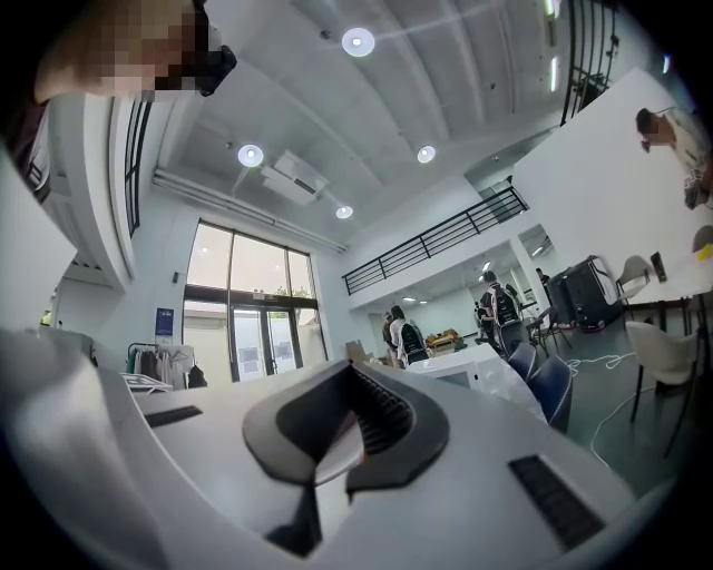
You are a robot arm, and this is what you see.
Prompt: Estimate depth: the surface at x=506, y=231.
a. 3.39 m
b. 5.09 m
Response: a. 3.39 m

Prompt: how far between the surface at x=326, y=158 and the surface at x=506, y=231
a. 2.40 m
b. 7.75 m
c. 5.25 m
d. 3.55 m
Response: c. 5.25 m

Prompt: Range to the surface at x=325, y=351?
a. 7.28 m
b. 3.21 m
c. 2.13 m
d. 4.83 m
Response: d. 4.83 m

